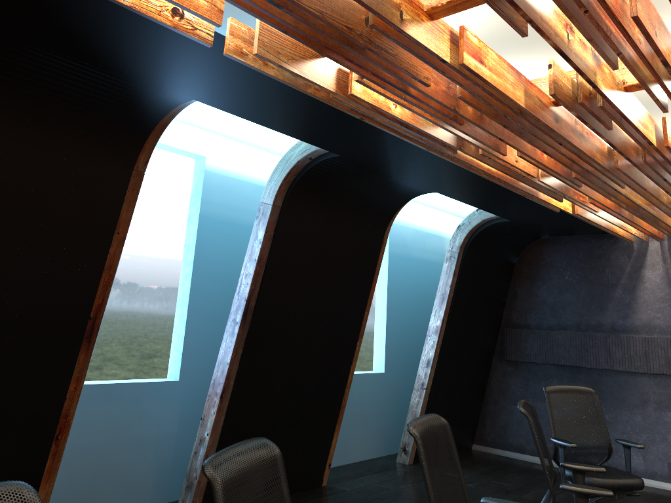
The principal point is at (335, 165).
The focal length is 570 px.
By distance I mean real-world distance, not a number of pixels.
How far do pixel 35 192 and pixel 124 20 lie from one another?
1.49 metres

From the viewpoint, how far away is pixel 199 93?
3672mm

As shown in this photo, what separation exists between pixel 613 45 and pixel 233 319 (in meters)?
3.82

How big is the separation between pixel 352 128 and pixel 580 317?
5.46m

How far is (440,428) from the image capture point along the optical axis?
3071 millimetres

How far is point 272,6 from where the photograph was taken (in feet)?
7.90

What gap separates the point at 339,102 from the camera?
3.43 meters

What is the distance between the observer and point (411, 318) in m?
8.53

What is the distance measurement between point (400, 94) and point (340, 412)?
13.9 feet

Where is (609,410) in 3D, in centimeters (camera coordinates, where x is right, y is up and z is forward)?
(351, -315, 736)

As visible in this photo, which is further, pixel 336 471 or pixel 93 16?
pixel 336 471

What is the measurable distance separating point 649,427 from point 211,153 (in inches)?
245

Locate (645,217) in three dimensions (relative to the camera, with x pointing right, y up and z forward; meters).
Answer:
(3.21, -0.54, 5.95)

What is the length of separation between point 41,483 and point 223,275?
2.49m

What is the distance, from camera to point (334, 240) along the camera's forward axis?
5690 mm

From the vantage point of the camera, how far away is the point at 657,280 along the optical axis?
24.1 feet

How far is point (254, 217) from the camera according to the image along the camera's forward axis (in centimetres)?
647

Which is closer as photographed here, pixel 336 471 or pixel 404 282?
pixel 336 471

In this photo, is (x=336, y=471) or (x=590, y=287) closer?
(x=336, y=471)

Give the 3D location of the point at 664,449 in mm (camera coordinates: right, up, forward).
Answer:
(3944, -3406, 6883)

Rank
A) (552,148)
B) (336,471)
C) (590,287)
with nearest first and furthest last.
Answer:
(552,148) < (336,471) < (590,287)

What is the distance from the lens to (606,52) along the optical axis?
2.60 meters

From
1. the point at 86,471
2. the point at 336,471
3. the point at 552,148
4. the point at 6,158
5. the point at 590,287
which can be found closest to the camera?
the point at 6,158
